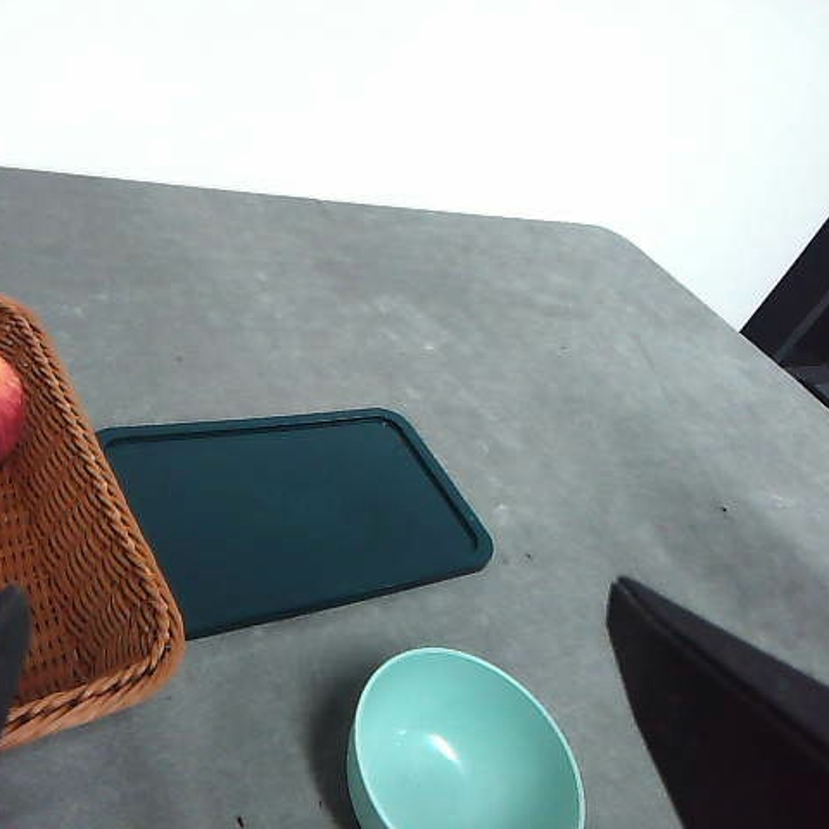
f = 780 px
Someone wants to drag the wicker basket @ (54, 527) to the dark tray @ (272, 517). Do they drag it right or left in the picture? Right
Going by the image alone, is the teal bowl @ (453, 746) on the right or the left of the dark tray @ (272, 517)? Right
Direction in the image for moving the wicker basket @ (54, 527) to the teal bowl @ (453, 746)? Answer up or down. Down
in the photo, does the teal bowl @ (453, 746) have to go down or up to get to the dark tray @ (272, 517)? Up
